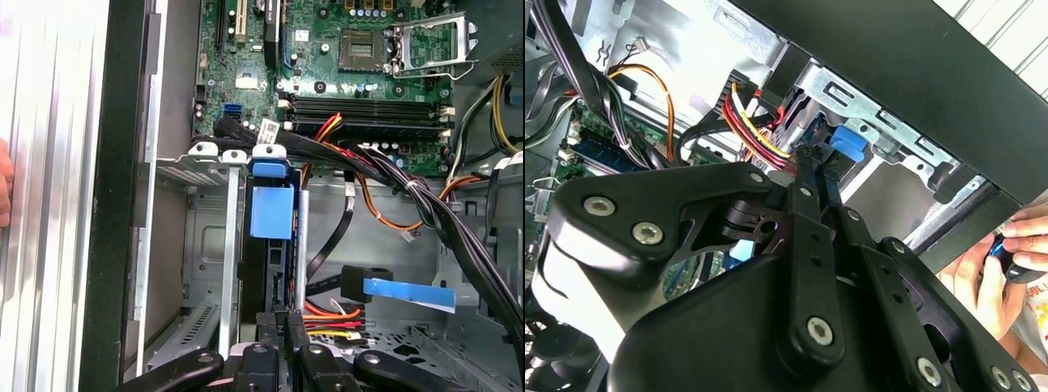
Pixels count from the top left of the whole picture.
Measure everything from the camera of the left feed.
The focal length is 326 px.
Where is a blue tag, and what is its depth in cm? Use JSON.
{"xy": [372, 287], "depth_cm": 13.4}
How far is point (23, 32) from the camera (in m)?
0.342
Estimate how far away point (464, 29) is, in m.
0.285
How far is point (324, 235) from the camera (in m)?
0.319
